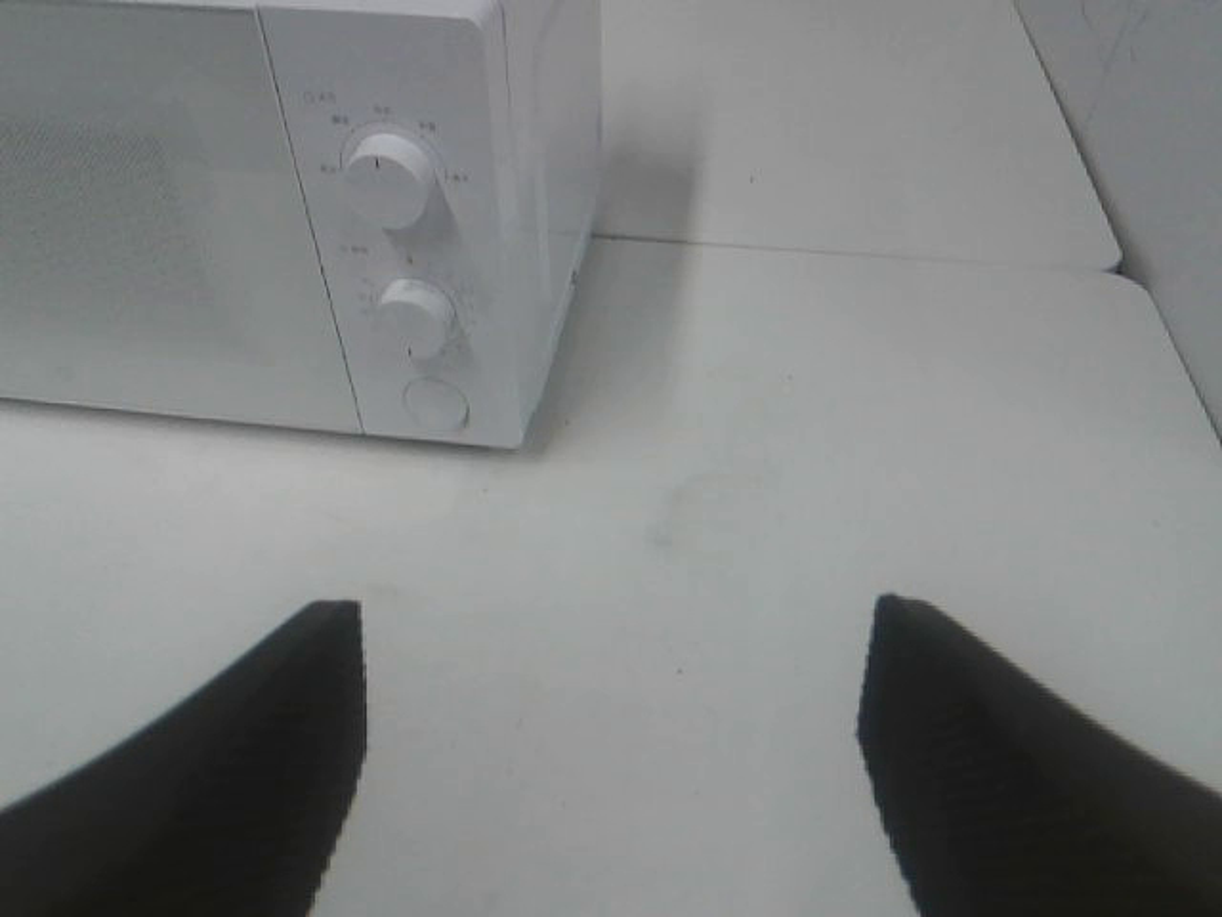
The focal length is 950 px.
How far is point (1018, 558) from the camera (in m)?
0.497
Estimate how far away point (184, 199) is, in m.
0.448
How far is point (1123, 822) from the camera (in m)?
0.071
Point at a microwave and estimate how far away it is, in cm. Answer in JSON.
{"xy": [308, 214], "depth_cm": 44.2}
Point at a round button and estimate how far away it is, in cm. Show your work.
Pixel: (388, 170)
Edge pixels: (344, 163), (429, 196)
Apparent size = sqrt((429 - 344)^2 + (196 - 163)^2) = 91 px
Actual size ≈ 3.7 cm
Depth = focal length * actual size / apparent size = 950 * 3.7 / 91 = 38.6 cm
